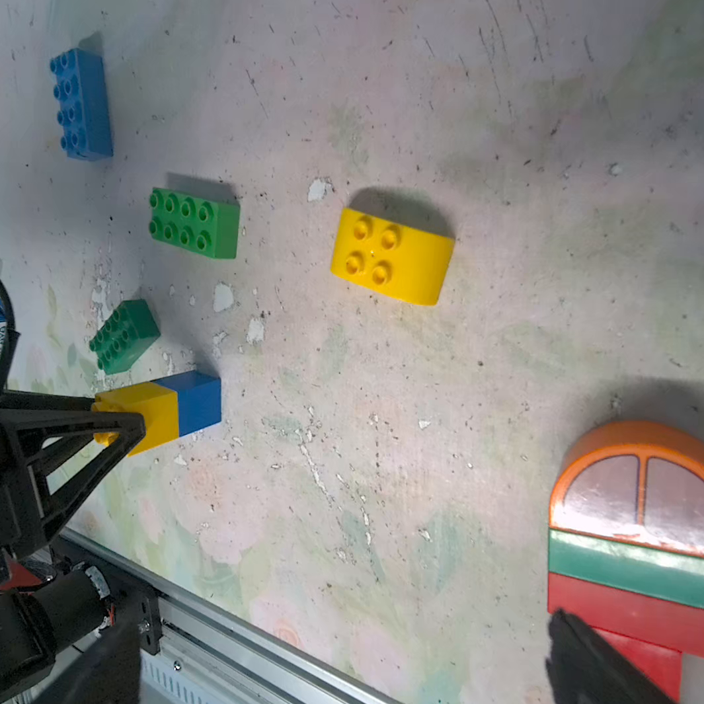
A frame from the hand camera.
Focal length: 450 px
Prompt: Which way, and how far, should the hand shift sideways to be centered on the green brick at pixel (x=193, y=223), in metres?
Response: Left 0.093 m.

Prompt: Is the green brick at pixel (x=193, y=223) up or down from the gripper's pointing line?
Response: Up.

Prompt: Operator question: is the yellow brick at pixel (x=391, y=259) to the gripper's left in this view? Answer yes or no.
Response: No.

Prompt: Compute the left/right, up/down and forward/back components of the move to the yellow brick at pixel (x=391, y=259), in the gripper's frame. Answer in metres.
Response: Right 0.026 m; up 0.040 m; forward 0.157 m.

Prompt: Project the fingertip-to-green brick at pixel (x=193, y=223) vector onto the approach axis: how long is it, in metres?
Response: Approx. 0.235 m.

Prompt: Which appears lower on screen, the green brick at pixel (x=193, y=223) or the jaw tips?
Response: The jaw tips.

